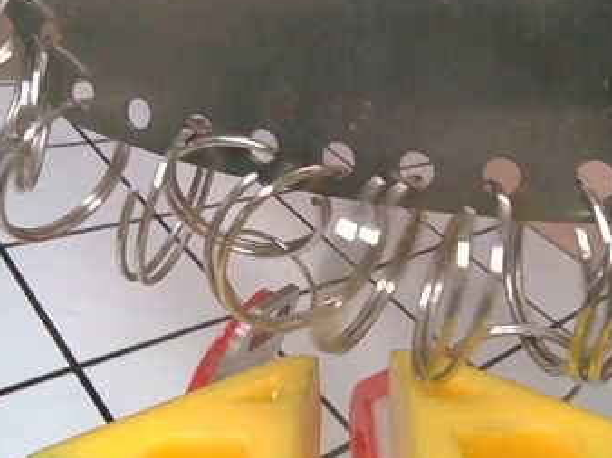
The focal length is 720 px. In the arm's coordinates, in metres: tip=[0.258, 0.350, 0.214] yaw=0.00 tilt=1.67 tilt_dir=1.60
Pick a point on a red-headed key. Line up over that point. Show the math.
Red-headed key: pixel (368, 455)
Going straight down, the gripper lands at: (357, 390)
Offset right in the picture ≈ 0.065 m
Offset up in the picture ≈ 0.188 m (measured in the arm's xy plane; from this camera angle, the point appears below the landing spot)
Picture right, in the arm's axes = (cos(yaw), sin(yaw)) = (cos(0.00), sin(0.00)) = (1.000, 0.000)
Picture up, in the arm's axes = (-sin(yaw), cos(yaw)) = (0.000, 1.000)
Move = offset right × picture right + offset up × picture up = 0.065 × (1.000, 0.000) + 0.188 × (0.000, 1.000) = (0.065, 0.188) m
New position = tip + move = (0.258, 0.350) + (0.065, 0.188) = (0.323, 0.538) m
Length of the move = √(0.065² + 0.188²) = 0.199 m
Lined up before the move (within 0.02 m)? 0.199 ≥ 0.02, so no
